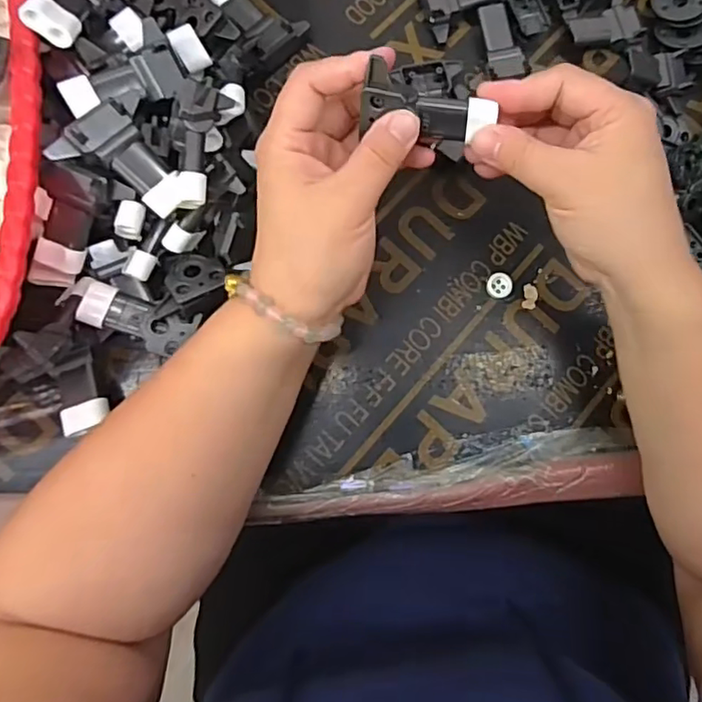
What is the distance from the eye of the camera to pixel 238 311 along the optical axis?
0.315 m

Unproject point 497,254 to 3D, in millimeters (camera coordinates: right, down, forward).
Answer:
(105, -70, 397)

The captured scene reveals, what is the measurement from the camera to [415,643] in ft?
1.046

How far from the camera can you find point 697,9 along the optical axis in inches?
14.86

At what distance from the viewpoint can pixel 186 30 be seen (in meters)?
0.362

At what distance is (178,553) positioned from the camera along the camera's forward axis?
33.7cm

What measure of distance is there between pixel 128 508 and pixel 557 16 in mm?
431

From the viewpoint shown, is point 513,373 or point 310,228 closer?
point 310,228

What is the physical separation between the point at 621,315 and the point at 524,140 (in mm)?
109

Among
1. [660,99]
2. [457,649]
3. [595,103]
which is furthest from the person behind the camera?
[660,99]

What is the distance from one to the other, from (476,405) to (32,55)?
329 mm

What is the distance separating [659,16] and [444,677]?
1.517 feet

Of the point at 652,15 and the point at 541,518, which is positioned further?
the point at 541,518

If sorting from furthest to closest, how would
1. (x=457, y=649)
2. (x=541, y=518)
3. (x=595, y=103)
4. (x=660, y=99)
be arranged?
(x=541, y=518) → (x=660, y=99) → (x=457, y=649) → (x=595, y=103)

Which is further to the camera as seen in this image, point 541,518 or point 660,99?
point 541,518

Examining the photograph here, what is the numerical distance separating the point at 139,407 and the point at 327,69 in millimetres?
200

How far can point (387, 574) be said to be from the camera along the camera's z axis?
0.442 m

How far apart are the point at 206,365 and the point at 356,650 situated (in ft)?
0.544

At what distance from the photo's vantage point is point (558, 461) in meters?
0.380

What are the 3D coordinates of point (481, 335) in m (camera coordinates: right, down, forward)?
(0.093, -0.012, 0.395)

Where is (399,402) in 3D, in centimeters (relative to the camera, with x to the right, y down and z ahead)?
(3.6, 3.2, 39.6)

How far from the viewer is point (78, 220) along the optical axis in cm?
36.4

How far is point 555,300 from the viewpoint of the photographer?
1.284 feet
